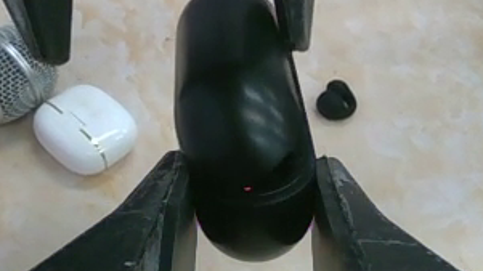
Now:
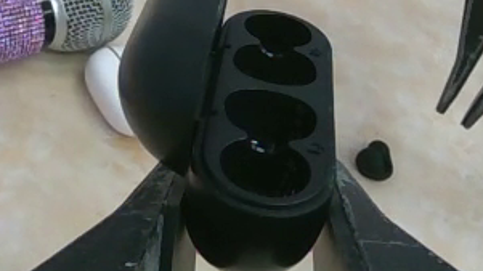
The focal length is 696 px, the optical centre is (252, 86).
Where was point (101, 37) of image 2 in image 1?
[36, 96]
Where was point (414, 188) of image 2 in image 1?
[385, 111]
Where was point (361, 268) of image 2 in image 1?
on the gripper
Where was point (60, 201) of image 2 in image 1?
hidden
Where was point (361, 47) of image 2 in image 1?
out of view
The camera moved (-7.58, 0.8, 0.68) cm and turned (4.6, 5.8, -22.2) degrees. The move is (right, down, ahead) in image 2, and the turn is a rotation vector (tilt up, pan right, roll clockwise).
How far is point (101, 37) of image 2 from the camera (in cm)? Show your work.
In image 1: (36, 96)
Lens distortion: small
With the camera's turn undone = (36, 96) rotated by (-4.6, -5.8, 22.2) degrees = (-40, 53)
Parallax in x = -40 - 101 = -141 px
Pixels from centre = -40 - 252 = -292 px
Depth = (focal length * move right - pixels from centre * move ahead) / parallax = (696 * (-7.58) - (-292) * 0.68) / (-141) = (-5275.68 - (-198.56)) / (-141) = -5077.12 / (-141) = 36.0 cm
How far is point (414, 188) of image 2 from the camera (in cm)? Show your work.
In image 1: (385, 111)
Lens distortion: small
With the camera's turn undone = (385, 111) rotated by (-4.6, -5.8, 22.2) degrees = (286, 200)
Parallax in x = 286 - 414 = -128 px
Pixels from centre = 286 - 252 = 34 px
Depth = (focal length * move right - pixels from centre * move ahead) / parallax = (696 * (-7.58) - 34 * 0.68) / (-128) = (-5275.68 - 23.12) / (-128) = -5298.8 / (-128) = 41.4 cm
